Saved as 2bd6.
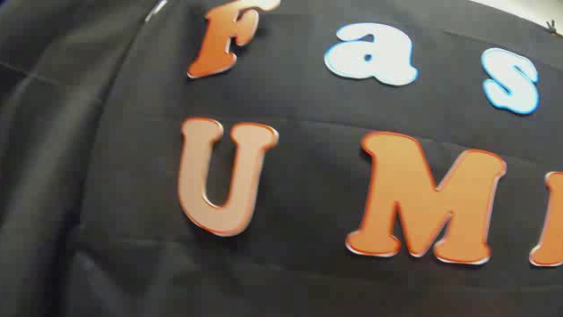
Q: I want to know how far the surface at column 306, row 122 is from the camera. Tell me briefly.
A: Estimated at 58.9 cm.
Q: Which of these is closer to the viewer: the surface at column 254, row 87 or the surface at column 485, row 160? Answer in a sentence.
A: It's the surface at column 485, row 160.
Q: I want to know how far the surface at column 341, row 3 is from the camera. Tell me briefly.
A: Looks like 62.8 cm.
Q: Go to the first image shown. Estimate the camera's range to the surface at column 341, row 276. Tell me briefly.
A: Somewhere near 53.6 cm.
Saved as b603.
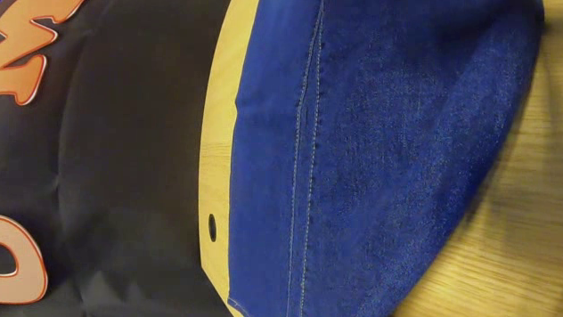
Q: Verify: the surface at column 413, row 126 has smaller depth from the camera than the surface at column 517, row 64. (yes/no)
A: no
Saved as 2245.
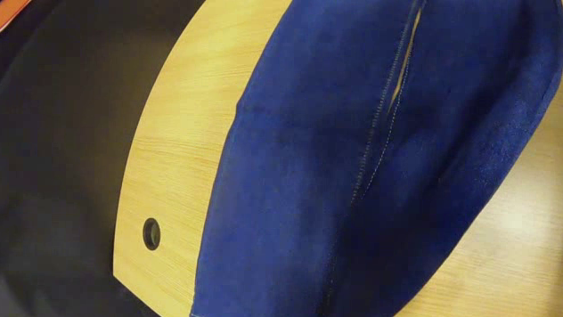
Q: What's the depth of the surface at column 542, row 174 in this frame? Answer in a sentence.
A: The camera is 13.3 cm from the surface at column 542, row 174.
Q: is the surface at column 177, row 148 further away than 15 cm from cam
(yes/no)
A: yes
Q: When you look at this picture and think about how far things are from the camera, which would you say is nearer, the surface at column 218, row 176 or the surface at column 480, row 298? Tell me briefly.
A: Looks like the surface at column 480, row 298.
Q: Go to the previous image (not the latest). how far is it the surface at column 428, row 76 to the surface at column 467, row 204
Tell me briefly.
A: Estimated: 6.1 cm.
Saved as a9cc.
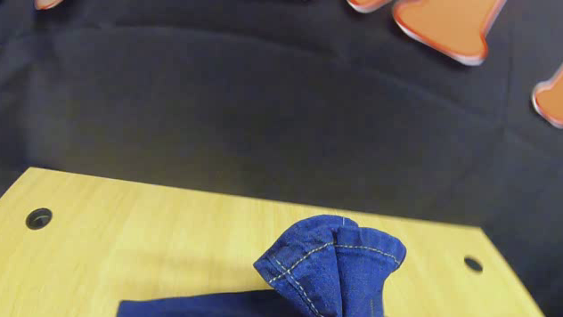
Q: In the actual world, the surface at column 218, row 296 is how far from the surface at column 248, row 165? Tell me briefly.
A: 26.5 cm
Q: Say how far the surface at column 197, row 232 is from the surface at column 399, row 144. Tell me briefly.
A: 39.8 cm or so.
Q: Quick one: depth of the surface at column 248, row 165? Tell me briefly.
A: Roughly 51.4 cm.
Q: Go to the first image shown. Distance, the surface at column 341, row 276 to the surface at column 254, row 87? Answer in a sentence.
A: My estimate is 50.7 cm.
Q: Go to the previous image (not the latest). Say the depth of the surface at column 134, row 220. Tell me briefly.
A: Close to 36.4 cm.
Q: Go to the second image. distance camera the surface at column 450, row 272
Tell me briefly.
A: 9.2 cm, roughly.
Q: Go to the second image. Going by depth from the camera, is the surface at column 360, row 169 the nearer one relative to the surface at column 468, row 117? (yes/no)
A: no
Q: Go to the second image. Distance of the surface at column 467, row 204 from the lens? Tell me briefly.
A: Estimated at 8.4 cm.
